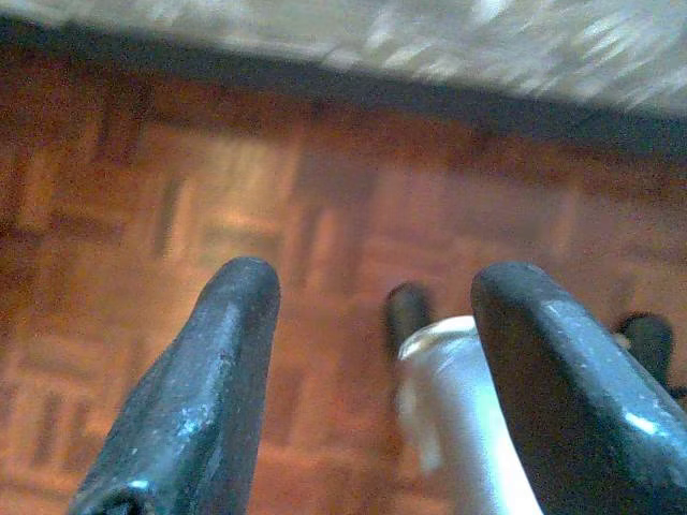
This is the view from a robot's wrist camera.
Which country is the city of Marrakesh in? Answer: Marrakesh is in Morocco.
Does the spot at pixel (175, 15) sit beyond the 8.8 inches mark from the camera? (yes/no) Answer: Yes.
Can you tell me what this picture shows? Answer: Two dark gripper fingers reach over a reddish-brown wooden parquet surface, with a shiny silvery object partly behind the right finger and a blurry grey-white area along the top.
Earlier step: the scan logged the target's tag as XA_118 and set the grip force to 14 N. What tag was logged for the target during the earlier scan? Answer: The tag was XA_118.
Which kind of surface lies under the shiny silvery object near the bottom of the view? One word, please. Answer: Floor
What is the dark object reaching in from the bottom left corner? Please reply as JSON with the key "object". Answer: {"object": "gripper finger"}
